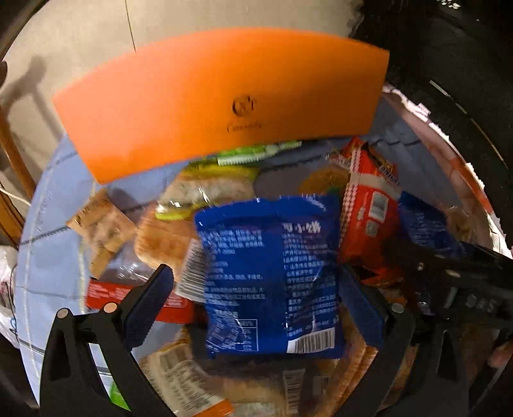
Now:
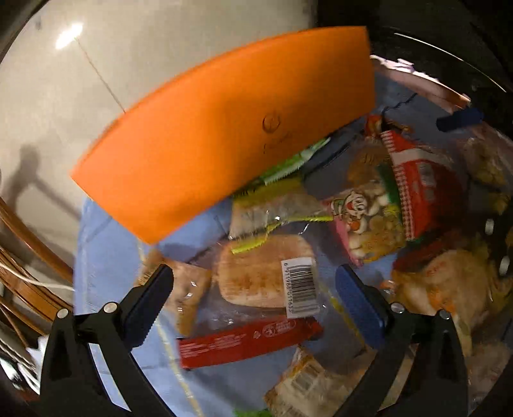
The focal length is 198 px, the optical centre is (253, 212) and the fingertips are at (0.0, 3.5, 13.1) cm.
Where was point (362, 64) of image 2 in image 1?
[371, 86]
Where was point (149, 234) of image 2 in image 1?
[101, 174]
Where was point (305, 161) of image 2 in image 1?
[267, 155]
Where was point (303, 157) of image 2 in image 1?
[266, 151]
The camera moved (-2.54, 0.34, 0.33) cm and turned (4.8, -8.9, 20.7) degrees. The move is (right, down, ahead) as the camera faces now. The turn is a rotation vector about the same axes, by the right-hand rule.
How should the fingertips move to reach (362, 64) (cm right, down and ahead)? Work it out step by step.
Same point in image 1: (371, 86)
Lens distortion: too large to triangulate
Depth by eye ≈ 15.2 cm
Right of the camera ≈ 12.5 cm
Down from the camera ≈ -17.0 cm
Offset = (right, down, depth) - fingertips = (12.5, -17.0, 15.2) - (0.0, 3.5, 13.1) = (12.5, -20.5, 2.1) cm
Would the fingertips close on that exact spot? no
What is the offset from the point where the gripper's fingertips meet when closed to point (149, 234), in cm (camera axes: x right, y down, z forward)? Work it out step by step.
Same point in image 1: (101, 174)
Lens distortion: too large to triangulate
Depth by eye ≈ 18.8 cm
Right of the camera ≈ -11.0 cm
Down from the camera ≈ 2.3 cm
Offset = (right, down, depth) - fingertips = (-11.0, 2.3, 18.8) - (0.0, 3.5, 13.1) = (-11.0, -1.2, 5.7) cm
Would the fingertips close on that exact spot? no
